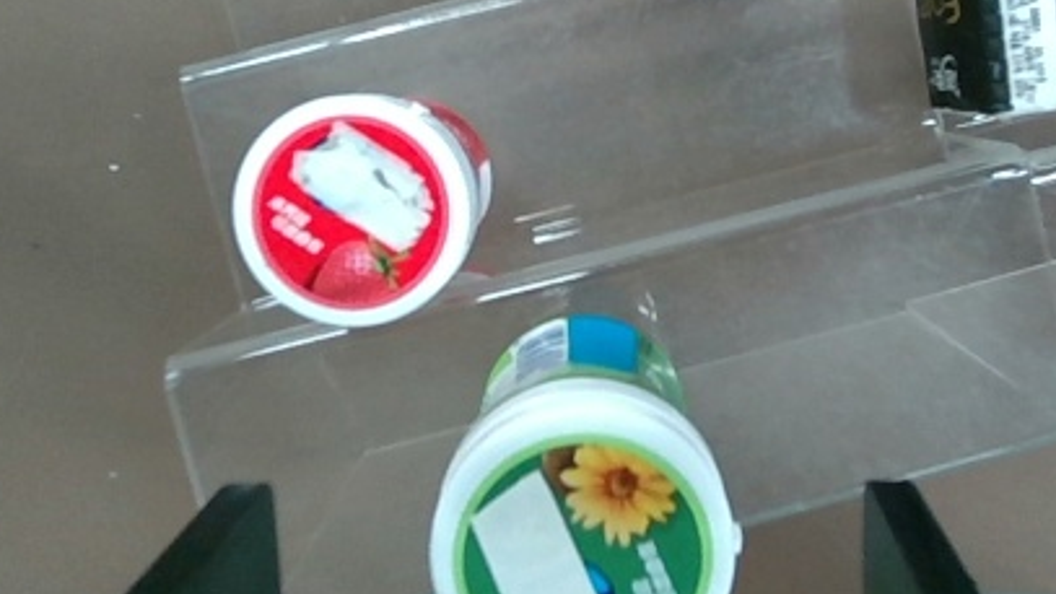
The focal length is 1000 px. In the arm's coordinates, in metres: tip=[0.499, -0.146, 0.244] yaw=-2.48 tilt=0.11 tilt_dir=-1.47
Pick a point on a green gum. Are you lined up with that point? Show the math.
Green gum: pixel (585, 530)
Where the gripper would land: (575, 451)
Gap right in the image ~ 0.001 m
Gap up in the image ~ -0.015 m
Image right, in the arm's axes = (cos(yaw), sin(yaw)) = (cos(-2.48), sin(-2.48)) = (-0.789, -0.614)
Image up, in the arm's axes = (-sin(yaw), cos(yaw)) = (0.614, -0.789)
Move = gap right * image right + gap up * image up = 0.001 * (-0.789, -0.614) + (-0.015) * (0.614, -0.789) = (-0.010, 0.011) m
New position = tip + move = (0.499, -0.146) + (-0.010, 0.011) = (0.489, -0.135) m
Length of the move = sqrt((-0.010)**2 + 0.011**2) = 0.015 m
Lined up (within 0.02 m)? 0.015 < 0.02, so yes
